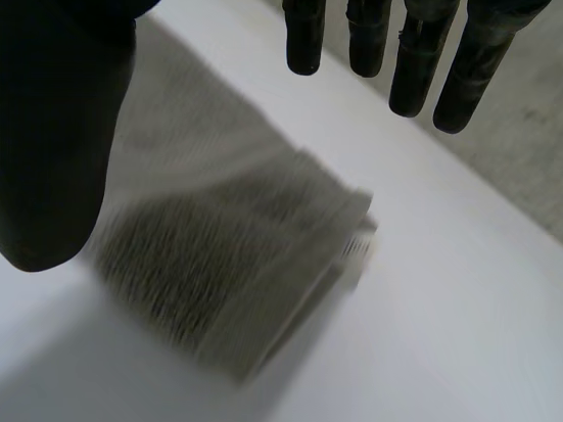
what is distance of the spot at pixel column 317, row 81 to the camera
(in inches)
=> 21.3 inches
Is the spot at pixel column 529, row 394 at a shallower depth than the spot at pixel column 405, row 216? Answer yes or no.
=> yes
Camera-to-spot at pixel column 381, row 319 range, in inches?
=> 13.6 inches
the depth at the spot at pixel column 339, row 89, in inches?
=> 21.8 inches
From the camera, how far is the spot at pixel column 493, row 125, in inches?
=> 22.3 inches
